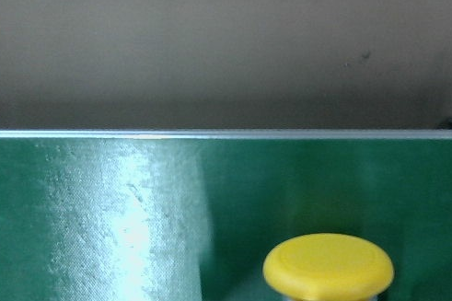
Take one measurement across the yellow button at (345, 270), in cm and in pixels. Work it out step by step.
Actual span: about 4.1 cm
Edge pixels: (263, 270), (393, 270)
Span in the image = 393 - 263 = 130 px
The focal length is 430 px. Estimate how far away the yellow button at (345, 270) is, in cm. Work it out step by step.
Depth = focal length * actual span / span in the image = 430 * 4.1 / 130 = 13.6 cm
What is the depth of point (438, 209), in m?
0.146
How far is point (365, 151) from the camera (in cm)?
14.5
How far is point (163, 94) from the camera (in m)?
0.222
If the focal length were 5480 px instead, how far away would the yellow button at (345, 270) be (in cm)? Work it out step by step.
Depth = focal length * actual span / span in the image = 5480 * 4.1 / 130 = 172.8 cm
